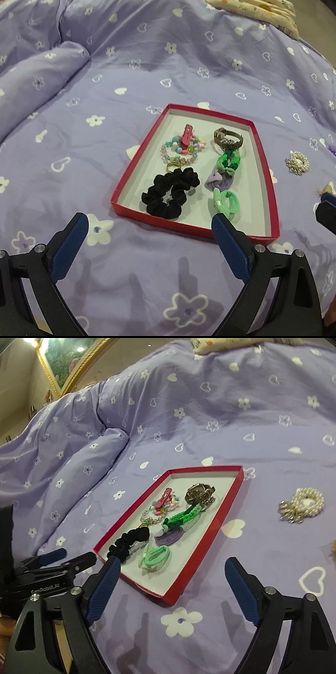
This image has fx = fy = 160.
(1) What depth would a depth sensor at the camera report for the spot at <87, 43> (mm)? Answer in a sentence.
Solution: The spot at <87, 43> has a depth from the camera of 466 millimeters.
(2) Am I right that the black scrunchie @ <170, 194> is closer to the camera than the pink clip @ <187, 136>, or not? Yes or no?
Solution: yes
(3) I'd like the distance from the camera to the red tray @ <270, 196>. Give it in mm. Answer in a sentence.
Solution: The camera's distance to the red tray @ <270, 196> comes out to 200 millimeters.
